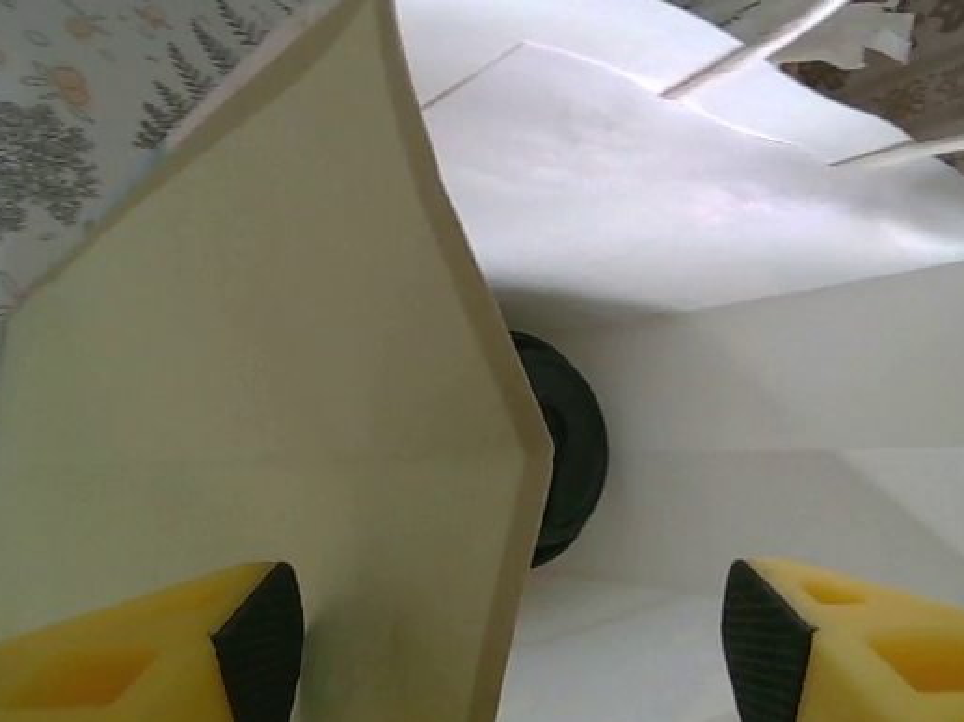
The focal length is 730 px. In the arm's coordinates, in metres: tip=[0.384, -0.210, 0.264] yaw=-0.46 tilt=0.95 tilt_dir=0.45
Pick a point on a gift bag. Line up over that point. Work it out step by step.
Gift bag: at (263, 369)
Where the gripper would land: (92, 543)
Gap right in the image ≈ -0.021 m, ignoring height (the point only appears right of the landing spot because of the viewpoint)
Gap up in the image ≈ 0.033 m
Image right, in the arm's axes = (cos(yaw), sin(yaw)) = (cos(-0.46), sin(-0.46)) = (0.896, -0.444)
Image up, in the arm's axes = (-sin(yaw), cos(yaw)) = (0.444, 0.896)
Move = gap right × image right + gap up × image up = -0.021 × (0.896, -0.444) + 0.033 × (0.444, 0.896) = (-0.004, 0.039) m
Target = tip + move = (0.384, -0.210) + (-0.004, 0.039) = (0.380, -0.171) m
Length of the move = √((-0.004)² + 0.039²) = 0.039 m
Lined up before moving (within 0.02 m)? 0.039 ≥ 0.02, so no
